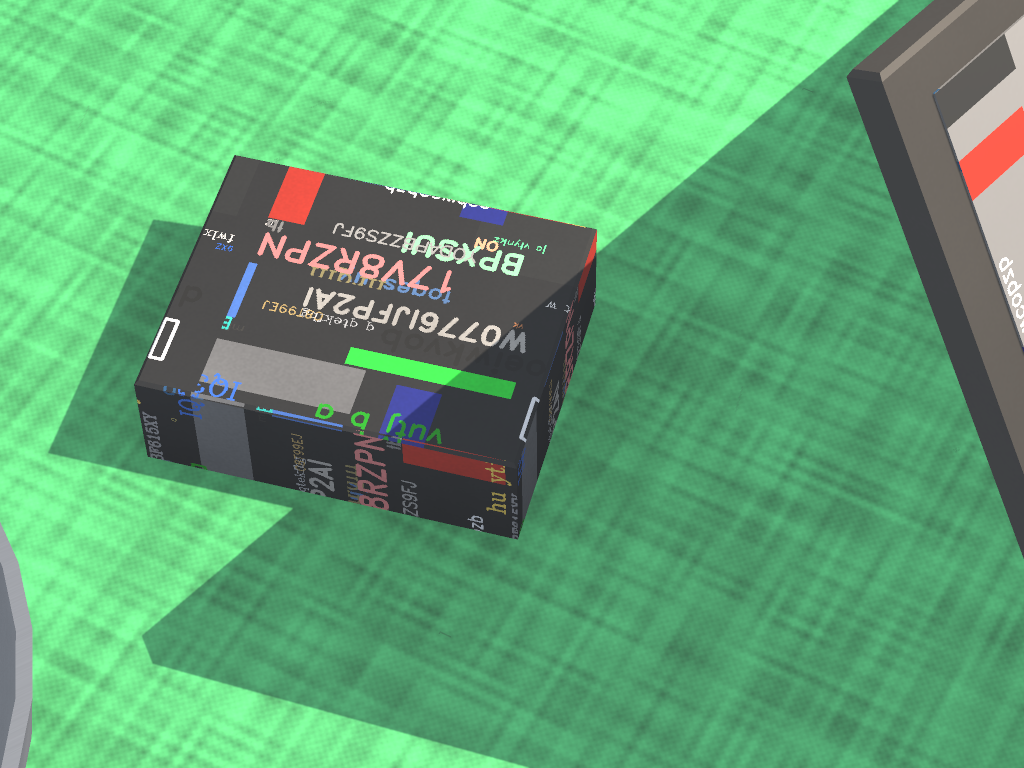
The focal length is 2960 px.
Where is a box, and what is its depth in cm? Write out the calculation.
Location: (370, 345)
Opposite edges: (172, 298), (567, 386)
Apparent size = sqrt((567 - 172)**2 + (386 - 298)**2) = 405 px
Physical size ~ 8.7 cm
Depth = focal length * physical size / apparent size = 2960 * 8.7 / 405 = 63.6 cm
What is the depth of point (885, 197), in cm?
68.2
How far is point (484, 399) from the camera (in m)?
0.615
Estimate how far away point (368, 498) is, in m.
0.629
